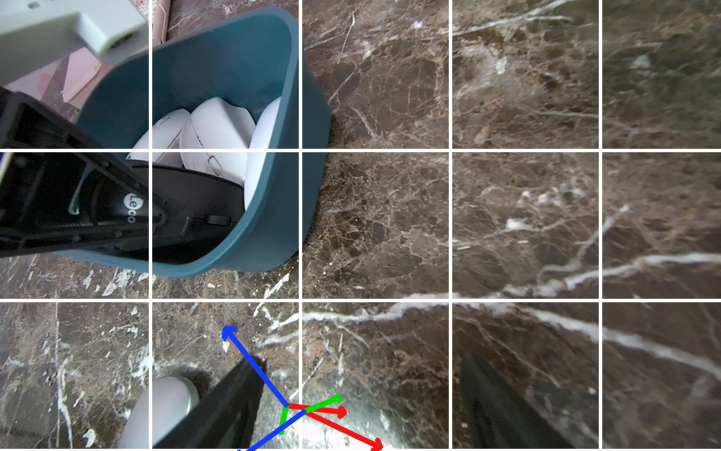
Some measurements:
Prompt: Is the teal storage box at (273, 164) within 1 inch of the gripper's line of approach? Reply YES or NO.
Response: NO

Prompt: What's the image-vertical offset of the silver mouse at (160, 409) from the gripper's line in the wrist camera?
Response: 3.4 inches down

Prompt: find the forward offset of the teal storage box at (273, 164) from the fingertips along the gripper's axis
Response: 2.3 inches

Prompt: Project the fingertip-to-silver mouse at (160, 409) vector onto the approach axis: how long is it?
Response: 1.3 inches

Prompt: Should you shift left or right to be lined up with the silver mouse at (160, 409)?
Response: left

